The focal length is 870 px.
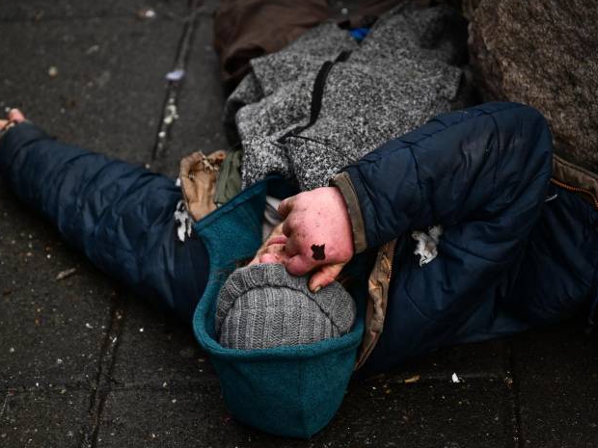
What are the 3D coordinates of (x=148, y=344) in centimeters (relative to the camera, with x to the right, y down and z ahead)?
(-43, 34, 248)

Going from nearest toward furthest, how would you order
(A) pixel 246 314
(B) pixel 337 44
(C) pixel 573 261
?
(A) pixel 246 314
(C) pixel 573 261
(B) pixel 337 44

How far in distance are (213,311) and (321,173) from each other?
1.46ft

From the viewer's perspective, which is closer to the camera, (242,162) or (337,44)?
(242,162)

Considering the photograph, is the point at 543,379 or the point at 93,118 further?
the point at 93,118

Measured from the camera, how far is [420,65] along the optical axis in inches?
104

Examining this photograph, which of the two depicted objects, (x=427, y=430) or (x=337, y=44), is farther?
(x=337, y=44)

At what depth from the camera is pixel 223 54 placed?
3.16 meters

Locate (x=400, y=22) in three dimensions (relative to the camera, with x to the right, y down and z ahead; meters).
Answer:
(0.33, -0.66, 2.86)

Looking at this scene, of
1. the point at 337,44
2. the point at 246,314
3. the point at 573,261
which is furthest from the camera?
the point at 337,44

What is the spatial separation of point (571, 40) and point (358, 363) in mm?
994

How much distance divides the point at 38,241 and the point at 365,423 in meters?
1.24

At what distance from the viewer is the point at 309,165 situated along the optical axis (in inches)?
88.1

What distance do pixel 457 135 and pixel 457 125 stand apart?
0.03m

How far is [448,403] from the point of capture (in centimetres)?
228

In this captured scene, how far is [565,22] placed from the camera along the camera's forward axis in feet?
7.34

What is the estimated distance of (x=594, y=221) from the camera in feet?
7.25

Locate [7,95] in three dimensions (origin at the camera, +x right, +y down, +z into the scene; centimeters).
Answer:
(-112, -49, 335)

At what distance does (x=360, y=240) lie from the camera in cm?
202

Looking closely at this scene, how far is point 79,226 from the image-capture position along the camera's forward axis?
2.61 meters

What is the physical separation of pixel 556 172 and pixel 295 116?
0.73 meters

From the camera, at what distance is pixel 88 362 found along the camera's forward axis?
96.0 inches
